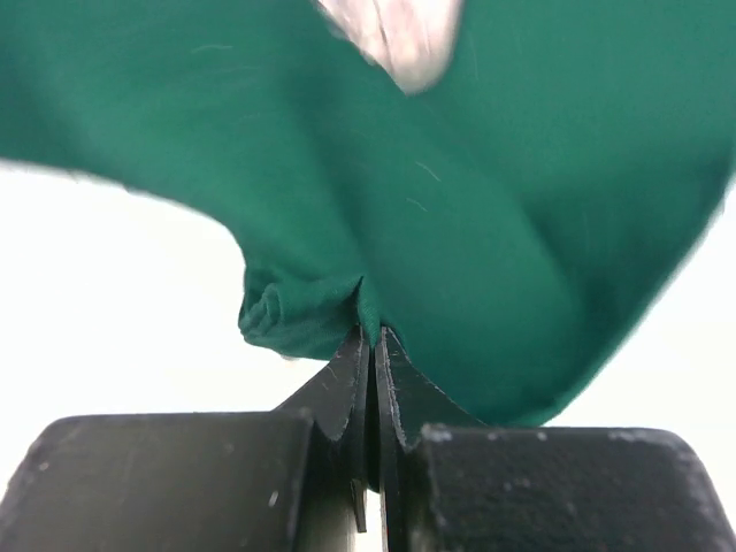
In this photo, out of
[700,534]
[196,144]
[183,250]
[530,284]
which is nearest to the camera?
[700,534]

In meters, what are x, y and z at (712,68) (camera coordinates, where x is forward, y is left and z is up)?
(0.260, -0.195, 0.125)

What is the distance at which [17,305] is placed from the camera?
0.310 m

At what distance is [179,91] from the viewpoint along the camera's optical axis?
0.240 metres

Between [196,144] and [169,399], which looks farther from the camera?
[169,399]

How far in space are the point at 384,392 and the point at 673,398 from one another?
0.281 meters

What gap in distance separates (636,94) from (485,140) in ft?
0.299

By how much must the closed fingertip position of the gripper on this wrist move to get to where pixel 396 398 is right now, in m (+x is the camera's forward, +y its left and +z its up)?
(-0.063, -0.005, -0.004)

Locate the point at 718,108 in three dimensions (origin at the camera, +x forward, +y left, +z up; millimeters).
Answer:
(259, -198, 101)

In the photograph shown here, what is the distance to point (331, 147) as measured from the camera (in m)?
0.252

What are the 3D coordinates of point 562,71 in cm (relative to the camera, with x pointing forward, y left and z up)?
(26.3, -10.9, 12.4)

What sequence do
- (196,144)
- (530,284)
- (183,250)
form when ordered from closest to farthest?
(196,144) → (530,284) → (183,250)

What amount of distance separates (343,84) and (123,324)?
21.6 cm

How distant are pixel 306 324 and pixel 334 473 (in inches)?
4.48

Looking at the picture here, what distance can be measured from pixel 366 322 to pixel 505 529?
0.366 ft

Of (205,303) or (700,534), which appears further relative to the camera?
(205,303)

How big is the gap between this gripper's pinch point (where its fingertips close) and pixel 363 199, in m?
0.124

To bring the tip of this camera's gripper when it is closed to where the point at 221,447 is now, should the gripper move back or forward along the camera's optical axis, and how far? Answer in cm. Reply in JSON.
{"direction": "back", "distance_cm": 11.7}

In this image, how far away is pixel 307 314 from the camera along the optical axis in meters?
0.157

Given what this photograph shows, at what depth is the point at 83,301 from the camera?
1.010 ft

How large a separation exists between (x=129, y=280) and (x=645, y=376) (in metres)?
0.349

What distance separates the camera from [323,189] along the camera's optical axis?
238 mm

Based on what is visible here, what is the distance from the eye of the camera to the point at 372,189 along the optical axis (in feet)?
0.846

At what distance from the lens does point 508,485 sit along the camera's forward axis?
3.1 centimetres

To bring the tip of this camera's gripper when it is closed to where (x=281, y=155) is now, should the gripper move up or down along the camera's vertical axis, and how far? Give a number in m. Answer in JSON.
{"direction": "up", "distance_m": 0.084}

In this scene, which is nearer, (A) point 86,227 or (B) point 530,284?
(B) point 530,284

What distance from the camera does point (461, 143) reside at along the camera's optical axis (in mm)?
269
